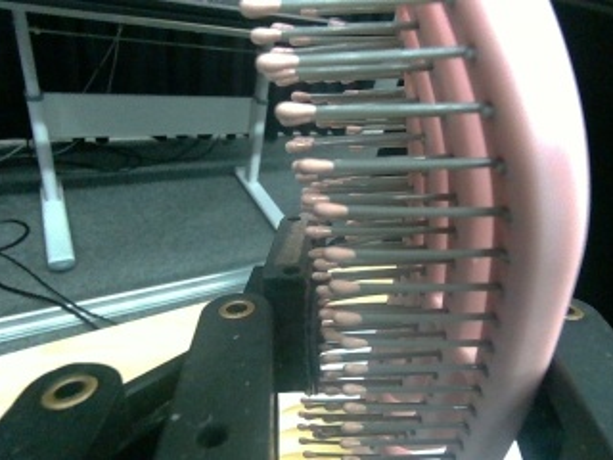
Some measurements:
The distance from the hairbrush at (468,238) to pixel (167,299) is 129.8 centimetres.
Looking through the camera, pixel (215,146) is about 212.6 centimetres away.
Given pixel (54,326) and the hairbrush at (468,238), the farther one from the lens is pixel (54,326).
Between pixel (167,299) and pixel (204,330), the more distant from the lens is pixel (167,299).
The distance from the camera to pixel (458,441) is 7.4 centimetres.
The estimated depth of pixel (202,299) from the camera is 130.1 centimetres.
The real-world distance between pixel (54,326) and pixel (215,146) is approximately 122.2 centimetres.
The distance from the camera to pixel (228,58) comes out to 171.5 centimetres.
